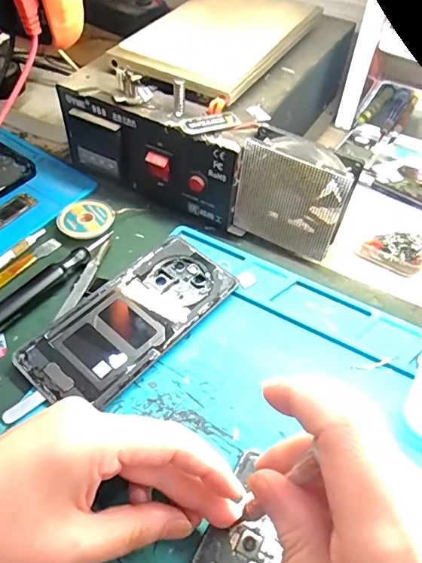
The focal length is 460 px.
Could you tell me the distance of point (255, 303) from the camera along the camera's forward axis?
34.0 centimetres

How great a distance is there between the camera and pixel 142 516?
0.21m

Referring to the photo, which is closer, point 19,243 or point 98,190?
point 19,243

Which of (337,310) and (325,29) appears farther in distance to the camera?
(325,29)

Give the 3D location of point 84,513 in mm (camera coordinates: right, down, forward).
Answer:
(-55, 101, 197)

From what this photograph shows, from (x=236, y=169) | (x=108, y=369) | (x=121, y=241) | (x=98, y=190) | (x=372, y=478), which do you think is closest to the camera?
(x=372, y=478)

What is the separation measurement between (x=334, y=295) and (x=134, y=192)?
0.636ft

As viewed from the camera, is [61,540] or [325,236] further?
[325,236]

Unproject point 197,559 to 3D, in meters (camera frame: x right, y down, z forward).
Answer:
(-0.007, 0.140, 0.229)

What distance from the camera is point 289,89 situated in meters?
0.38

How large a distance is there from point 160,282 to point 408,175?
0.26 m

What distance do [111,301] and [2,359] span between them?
0.268ft

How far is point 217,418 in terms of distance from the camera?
0.933 feet

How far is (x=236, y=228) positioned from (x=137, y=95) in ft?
0.42

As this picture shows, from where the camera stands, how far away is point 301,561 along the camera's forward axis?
14.8 centimetres

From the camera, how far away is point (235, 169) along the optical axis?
0.34m

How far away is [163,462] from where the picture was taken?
0.20 metres

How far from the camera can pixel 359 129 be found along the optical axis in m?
0.47

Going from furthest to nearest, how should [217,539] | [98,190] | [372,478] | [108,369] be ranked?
[98,190] > [108,369] > [217,539] > [372,478]

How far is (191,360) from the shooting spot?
0.31 meters

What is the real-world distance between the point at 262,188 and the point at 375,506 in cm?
26.2

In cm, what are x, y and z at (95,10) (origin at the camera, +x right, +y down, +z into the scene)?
(-13.1, -30.7, 52.5)

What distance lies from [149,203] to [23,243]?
0.11 metres
